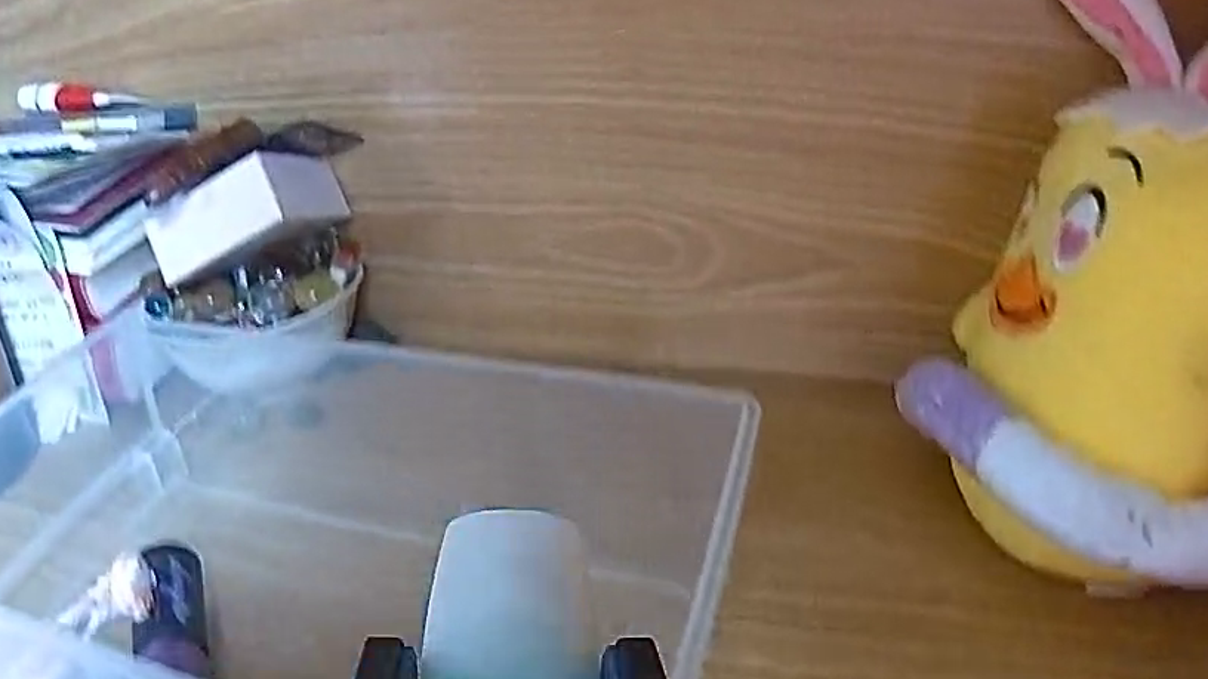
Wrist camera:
If something moved straight from the lens to each object at the same pace, which trip, to the frosted cap seen at x=508, y=601 or the small dark bottle seen at x=170, y=596, would be quicker?
the frosted cap
A tray lid slides in from the camera's right side. Which is hidden first: the yellow bunny plush or the frosted cap seen at x=508, y=601?
the yellow bunny plush
Assuming x increases rightward, does the yellow bunny plush have a smaller x-coordinate than the image's centre pixel?
no
In the OpenGL convention, where the camera looks down the negative z axis, which object has a z value nearer to zero, the frosted cap seen at x=508, y=601 or the small dark bottle seen at x=170, y=596?
the frosted cap
A gripper sweeps horizontally across the image from the left edge to the right edge. Which does it pass first, the small dark bottle seen at x=170, y=596 or the frosted cap seen at x=508, y=601?
the small dark bottle
